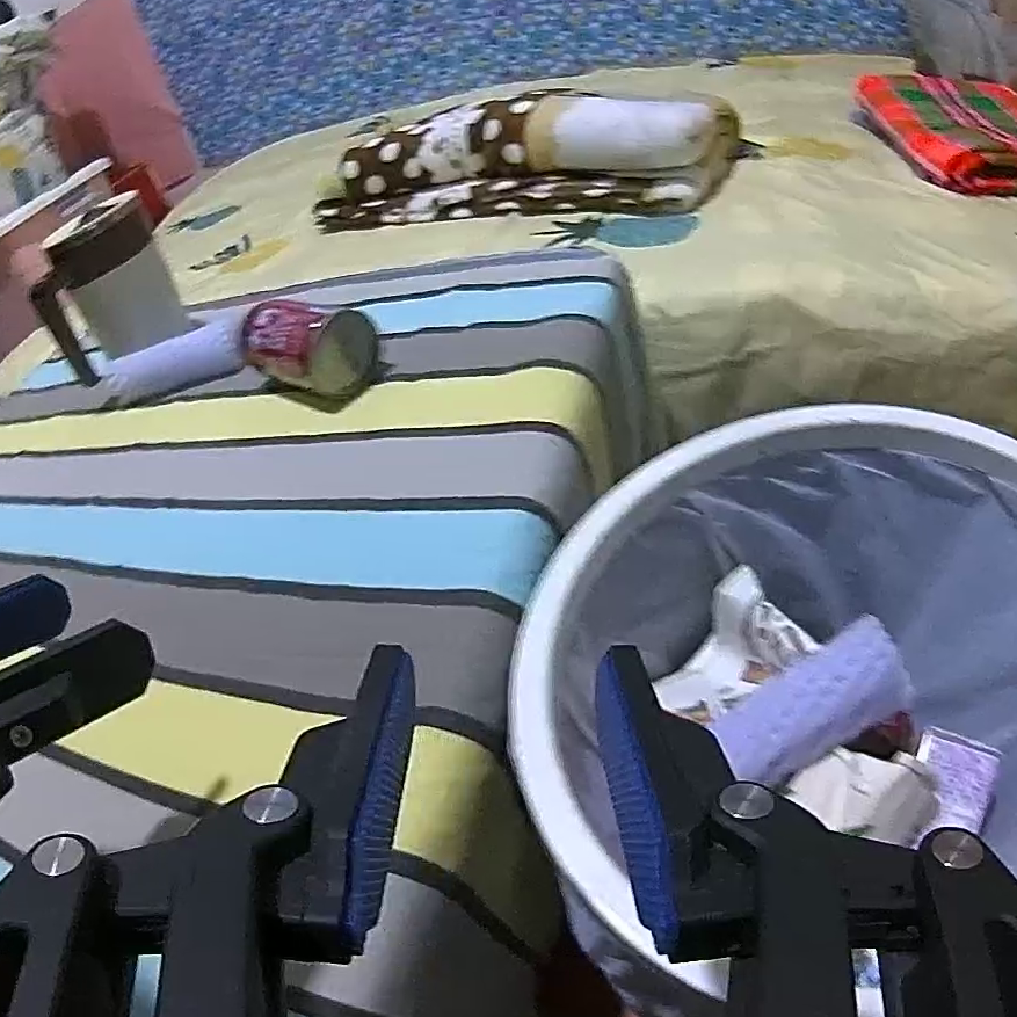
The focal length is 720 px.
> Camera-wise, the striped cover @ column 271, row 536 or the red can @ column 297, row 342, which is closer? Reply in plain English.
Of the striped cover @ column 271, row 536 and the red can @ column 297, row 342, the shallower in depth is the striped cover.
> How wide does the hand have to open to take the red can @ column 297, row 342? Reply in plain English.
A gripper closing on the red can @ column 297, row 342 needs an opening of about 2 inches.
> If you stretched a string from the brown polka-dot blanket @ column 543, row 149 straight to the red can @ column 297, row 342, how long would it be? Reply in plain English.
Between the brown polka-dot blanket @ column 543, row 149 and the red can @ column 297, row 342, the distance is 19 inches.
